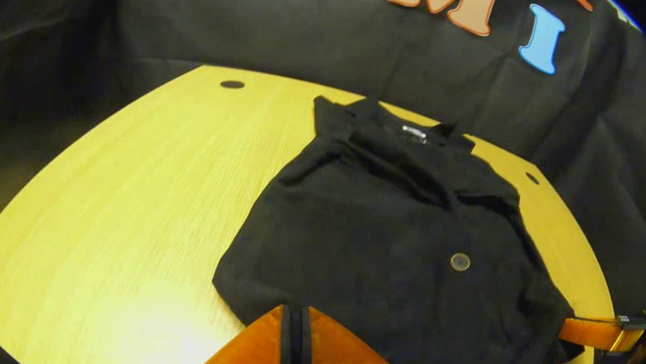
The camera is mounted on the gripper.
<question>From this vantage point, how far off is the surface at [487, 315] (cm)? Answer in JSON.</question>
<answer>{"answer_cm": 18.0}</answer>
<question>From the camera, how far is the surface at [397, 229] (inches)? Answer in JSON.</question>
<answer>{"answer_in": 10.1}</answer>
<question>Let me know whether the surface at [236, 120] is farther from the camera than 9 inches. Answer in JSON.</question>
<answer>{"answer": true}</answer>
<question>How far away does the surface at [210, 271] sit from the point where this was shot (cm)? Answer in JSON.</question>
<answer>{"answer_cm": 17.1}</answer>
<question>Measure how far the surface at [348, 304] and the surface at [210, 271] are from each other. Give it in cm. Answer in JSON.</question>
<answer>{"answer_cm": 10.5}</answer>
